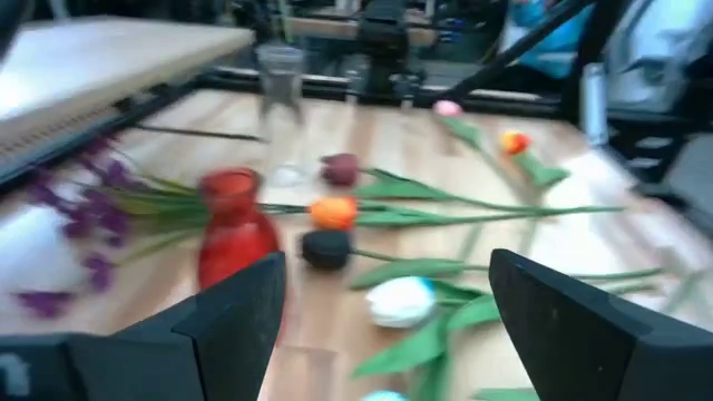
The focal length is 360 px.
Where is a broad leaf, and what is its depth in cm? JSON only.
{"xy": [421, 346], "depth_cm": 22.0}
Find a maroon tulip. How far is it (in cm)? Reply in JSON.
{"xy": [340, 168], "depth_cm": 40.9}
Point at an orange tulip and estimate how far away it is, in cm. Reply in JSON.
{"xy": [335, 209], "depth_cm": 32.8}
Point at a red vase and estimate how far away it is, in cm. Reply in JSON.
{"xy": [241, 235], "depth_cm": 20.9}
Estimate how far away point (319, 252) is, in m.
0.287
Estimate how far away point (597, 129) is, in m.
0.609
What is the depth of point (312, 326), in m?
0.253
